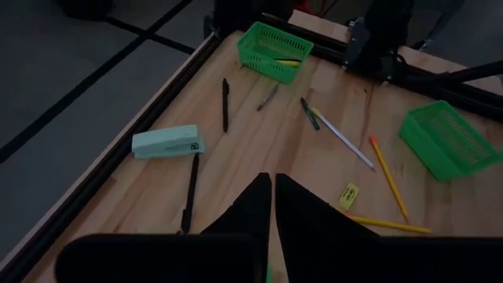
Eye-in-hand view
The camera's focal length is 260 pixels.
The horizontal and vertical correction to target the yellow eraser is 161 millimetres to the right and 181 millimetres down.
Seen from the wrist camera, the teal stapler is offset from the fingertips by 137 millimetres to the left.
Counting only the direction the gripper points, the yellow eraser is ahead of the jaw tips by 297 millimetres.
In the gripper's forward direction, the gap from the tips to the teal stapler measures 301 millimetres.
